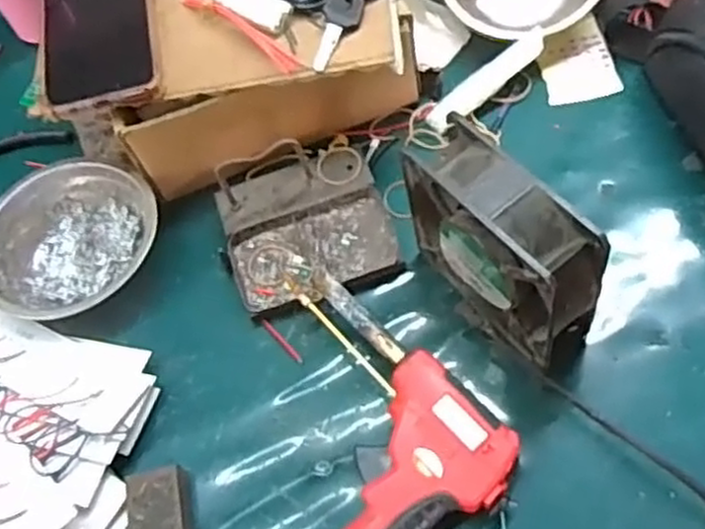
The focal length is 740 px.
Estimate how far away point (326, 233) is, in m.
0.476
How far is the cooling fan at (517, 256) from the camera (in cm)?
43.0
